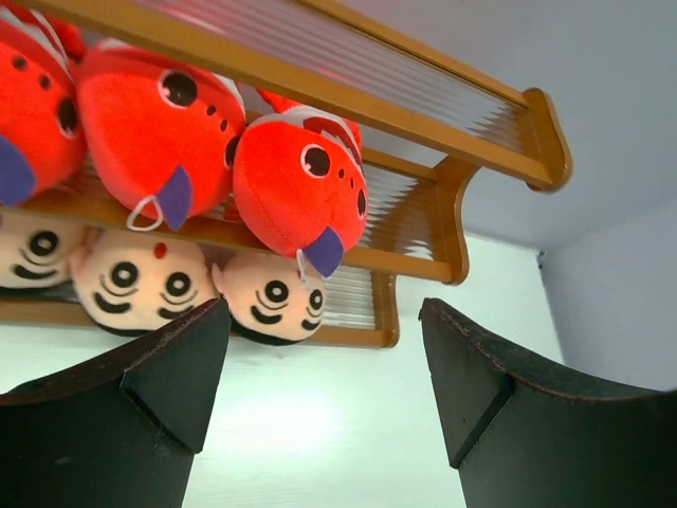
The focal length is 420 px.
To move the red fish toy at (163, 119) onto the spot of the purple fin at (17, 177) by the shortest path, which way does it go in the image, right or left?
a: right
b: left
b
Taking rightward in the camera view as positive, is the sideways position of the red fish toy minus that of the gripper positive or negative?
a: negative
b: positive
a
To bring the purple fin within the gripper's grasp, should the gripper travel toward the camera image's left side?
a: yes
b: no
a
